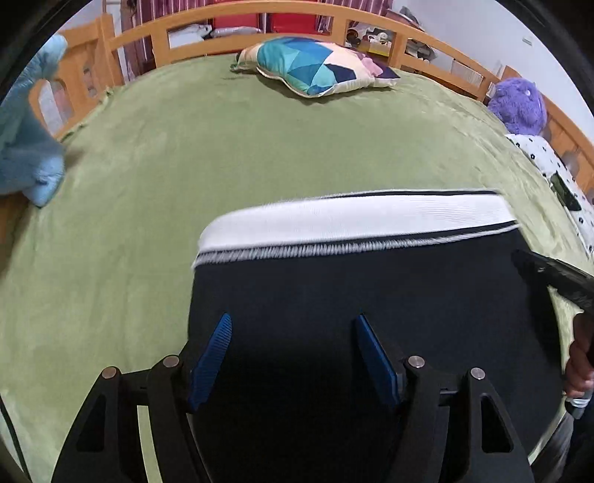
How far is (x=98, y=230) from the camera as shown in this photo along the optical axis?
19.0 cm

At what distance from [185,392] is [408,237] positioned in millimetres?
145

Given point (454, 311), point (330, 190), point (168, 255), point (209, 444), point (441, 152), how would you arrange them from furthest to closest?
point (441, 152), point (330, 190), point (168, 255), point (454, 311), point (209, 444)

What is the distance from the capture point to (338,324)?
0.12m

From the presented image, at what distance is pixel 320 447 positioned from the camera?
0.09 m

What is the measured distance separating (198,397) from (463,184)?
1.307ft

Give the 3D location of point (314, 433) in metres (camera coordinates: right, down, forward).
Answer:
(0.011, 0.093, 0.095)

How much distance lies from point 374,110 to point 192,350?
1.591ft

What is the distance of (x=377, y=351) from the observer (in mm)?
84

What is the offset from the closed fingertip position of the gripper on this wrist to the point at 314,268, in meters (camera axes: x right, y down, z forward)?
(0.012, -0.029, 0.002)

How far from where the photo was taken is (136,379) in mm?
65

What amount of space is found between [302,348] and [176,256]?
134mm

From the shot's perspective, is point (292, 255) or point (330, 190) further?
point (330, 190)

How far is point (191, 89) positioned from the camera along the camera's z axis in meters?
0.40

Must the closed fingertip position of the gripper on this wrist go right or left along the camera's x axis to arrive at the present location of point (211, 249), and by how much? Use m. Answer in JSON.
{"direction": "left", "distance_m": 0.051}

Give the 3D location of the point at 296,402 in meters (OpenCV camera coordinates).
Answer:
(0.002, 0.076, 0.104)

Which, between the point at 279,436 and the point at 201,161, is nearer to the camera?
the point at 279,436

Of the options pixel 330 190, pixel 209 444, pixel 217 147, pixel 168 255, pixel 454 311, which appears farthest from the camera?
pixel 217 147

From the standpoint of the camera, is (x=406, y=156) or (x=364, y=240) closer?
(x=364, y=240)

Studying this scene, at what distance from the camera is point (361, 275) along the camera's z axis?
130mm

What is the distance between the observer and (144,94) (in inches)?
16.38

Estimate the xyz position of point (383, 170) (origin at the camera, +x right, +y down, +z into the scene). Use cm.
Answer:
(11.3, -11.0, 25.8)

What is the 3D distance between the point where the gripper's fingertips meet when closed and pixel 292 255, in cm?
3.7

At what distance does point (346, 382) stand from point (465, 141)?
57.5cm

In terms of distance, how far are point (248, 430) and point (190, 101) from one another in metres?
0.53

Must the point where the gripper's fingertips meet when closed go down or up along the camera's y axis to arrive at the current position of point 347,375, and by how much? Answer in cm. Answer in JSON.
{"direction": "down", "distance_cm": 2.7}

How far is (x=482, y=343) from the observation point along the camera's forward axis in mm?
106
